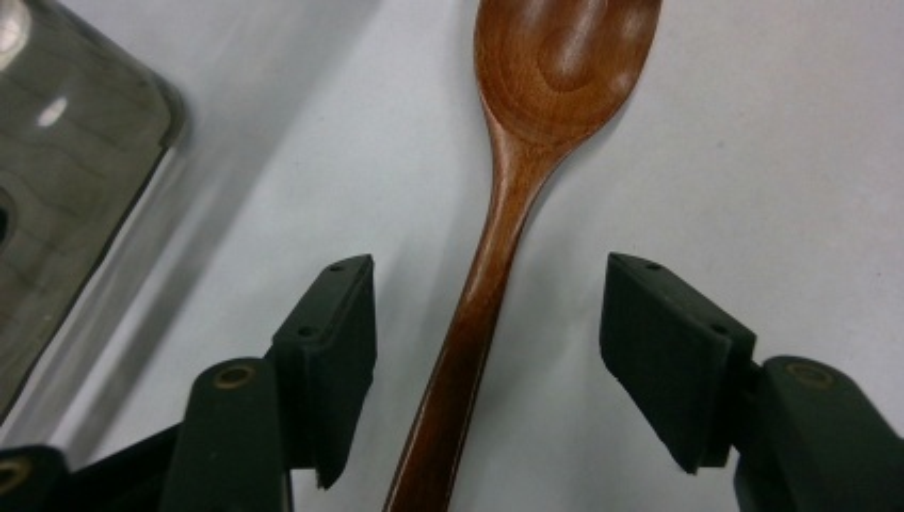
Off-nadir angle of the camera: 1 deg
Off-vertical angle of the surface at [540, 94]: 77 deg
